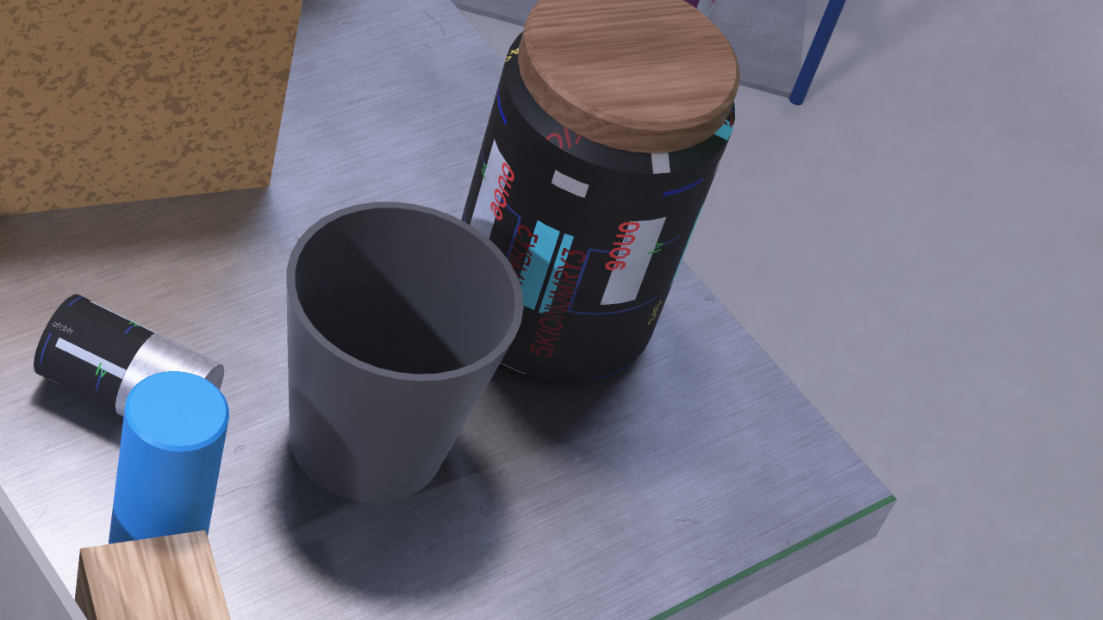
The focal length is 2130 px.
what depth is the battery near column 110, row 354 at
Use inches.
approximately 30.2 inches
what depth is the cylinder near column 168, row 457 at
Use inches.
approximately 27.1 inches
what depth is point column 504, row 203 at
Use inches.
approximately 31.2 inches
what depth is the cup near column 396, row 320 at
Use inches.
approximately 31.6 inches
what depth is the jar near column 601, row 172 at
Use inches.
approximately 29.8 inches
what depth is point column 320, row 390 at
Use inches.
approximately 29.1 inches
